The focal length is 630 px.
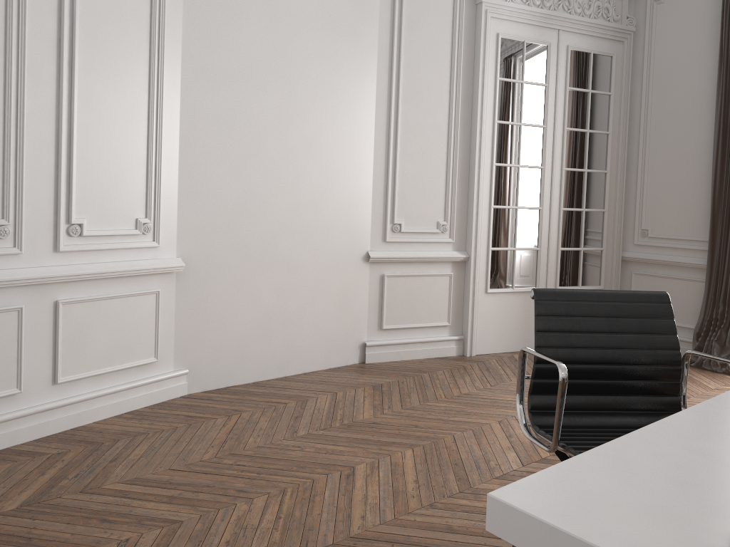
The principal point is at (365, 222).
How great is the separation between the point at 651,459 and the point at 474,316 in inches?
149

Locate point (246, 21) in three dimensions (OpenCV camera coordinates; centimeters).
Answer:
(-72, -123, 385)

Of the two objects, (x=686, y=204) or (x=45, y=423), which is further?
(x=686, y=204)

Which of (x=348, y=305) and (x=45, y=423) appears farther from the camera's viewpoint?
(x=348, y=305)

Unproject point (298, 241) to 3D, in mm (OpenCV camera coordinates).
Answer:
(-442, 124, 4182)

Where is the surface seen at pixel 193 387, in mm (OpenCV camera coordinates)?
(-1021, 986, 3753)

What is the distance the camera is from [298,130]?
4.13m

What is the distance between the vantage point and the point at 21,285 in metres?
2.92

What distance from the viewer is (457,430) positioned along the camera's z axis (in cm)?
331

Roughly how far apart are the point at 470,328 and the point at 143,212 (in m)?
2.66

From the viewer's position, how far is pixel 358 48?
4423mm

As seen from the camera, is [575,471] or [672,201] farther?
[672,201]

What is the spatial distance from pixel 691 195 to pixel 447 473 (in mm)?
3563

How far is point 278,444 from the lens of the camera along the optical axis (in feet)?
9.93

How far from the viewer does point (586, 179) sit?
5.32m

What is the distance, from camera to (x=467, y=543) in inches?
87.4

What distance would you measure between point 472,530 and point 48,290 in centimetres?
219

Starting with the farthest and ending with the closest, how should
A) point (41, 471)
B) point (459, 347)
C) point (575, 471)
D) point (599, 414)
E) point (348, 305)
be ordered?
point (459, 347) > point (348, 305) > point (41, 471) > point (599, 414) > point (575, 471)

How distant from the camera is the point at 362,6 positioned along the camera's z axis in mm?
4424

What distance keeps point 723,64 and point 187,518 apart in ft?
15.9

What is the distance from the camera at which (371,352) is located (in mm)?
4593

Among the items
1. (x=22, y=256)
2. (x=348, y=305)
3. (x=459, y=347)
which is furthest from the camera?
(x=459, y=347)

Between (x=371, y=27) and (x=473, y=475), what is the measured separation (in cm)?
307
